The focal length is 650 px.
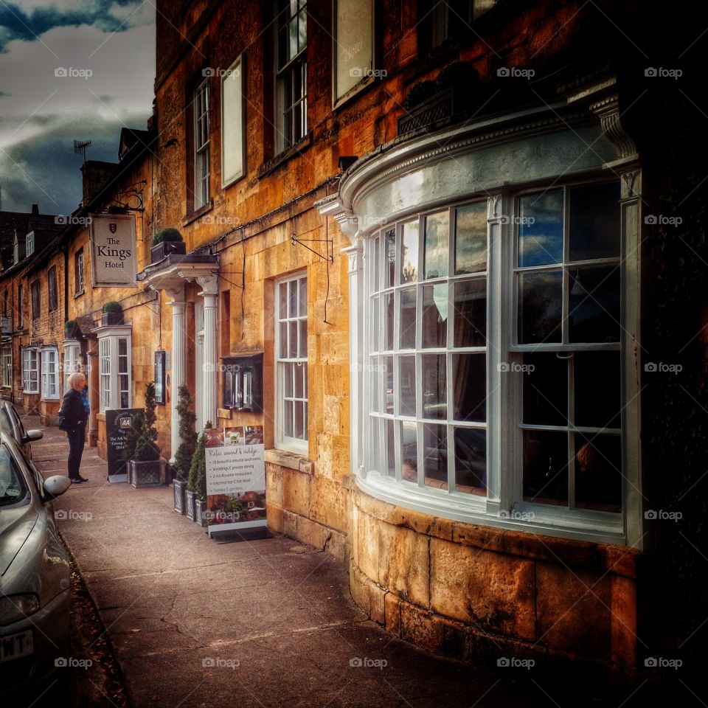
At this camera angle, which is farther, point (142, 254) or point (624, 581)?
point (142, 254)

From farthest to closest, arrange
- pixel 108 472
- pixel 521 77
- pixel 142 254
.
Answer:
pixel 142 254 > pixel 108 472 > pixel 521 77

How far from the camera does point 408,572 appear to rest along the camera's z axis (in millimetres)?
4754

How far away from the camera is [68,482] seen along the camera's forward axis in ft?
17.7

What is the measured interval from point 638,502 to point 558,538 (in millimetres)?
519

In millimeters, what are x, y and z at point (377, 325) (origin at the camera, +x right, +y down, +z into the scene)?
(194, -237, 5473)

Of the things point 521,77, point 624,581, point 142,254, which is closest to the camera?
point 624,581

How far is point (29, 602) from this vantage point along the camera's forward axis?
12.4 ft

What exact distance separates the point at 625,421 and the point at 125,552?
5.54 metres

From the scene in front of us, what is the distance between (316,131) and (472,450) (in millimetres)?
4408

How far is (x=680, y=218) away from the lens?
354 cm

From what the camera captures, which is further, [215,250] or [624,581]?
[215,250]

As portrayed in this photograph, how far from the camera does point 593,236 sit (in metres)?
3.95

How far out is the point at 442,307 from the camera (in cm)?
468

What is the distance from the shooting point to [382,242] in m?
5.31

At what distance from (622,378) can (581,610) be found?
1374 mm

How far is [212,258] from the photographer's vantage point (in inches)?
395

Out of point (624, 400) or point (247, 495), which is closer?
point (624, 400)

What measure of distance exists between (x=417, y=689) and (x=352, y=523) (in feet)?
6.08

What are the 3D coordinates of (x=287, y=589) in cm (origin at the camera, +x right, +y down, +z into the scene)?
(-60, 213, 592)

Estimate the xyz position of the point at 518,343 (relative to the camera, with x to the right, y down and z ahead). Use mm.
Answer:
(1066, -69, 4230)

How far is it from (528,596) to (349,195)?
3.47 m

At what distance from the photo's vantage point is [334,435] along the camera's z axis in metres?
6.93
